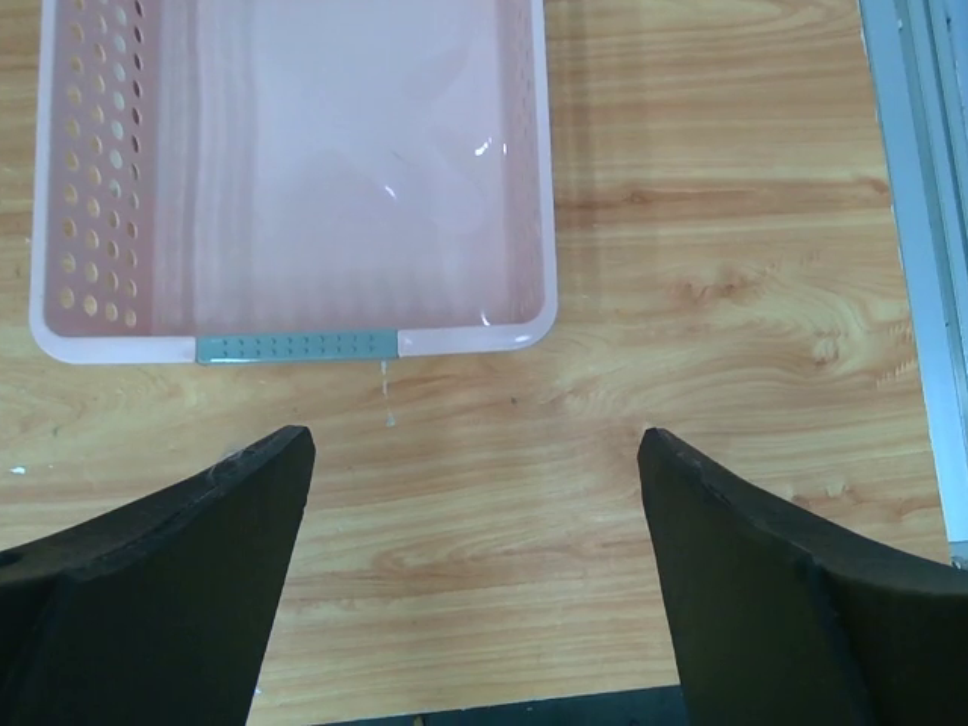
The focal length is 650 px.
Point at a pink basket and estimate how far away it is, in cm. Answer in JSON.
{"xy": [533, 182], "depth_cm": 28.3}
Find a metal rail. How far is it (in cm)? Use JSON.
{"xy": [953, 303], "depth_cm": 39.2}
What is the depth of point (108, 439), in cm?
33.0
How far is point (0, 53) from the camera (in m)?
0.350
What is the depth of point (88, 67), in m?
0.288
